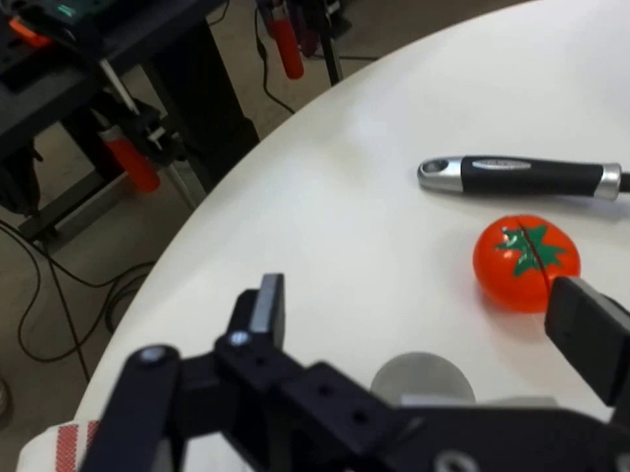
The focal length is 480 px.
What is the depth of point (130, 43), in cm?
34.9
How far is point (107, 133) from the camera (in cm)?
41.7
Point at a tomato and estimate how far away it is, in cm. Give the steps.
Location: (524, 267)
Edge pixels: (487, 300), (556, 226)
Size in the image = √((556 − 487)² + (300 − 226)²) = 101 px
Real size ≈ 5.7 cm
Distance from the camera = focal length × real size / size in the image = 480 × 5.7 / 101 = 27.1 cm
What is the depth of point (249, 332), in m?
0.119
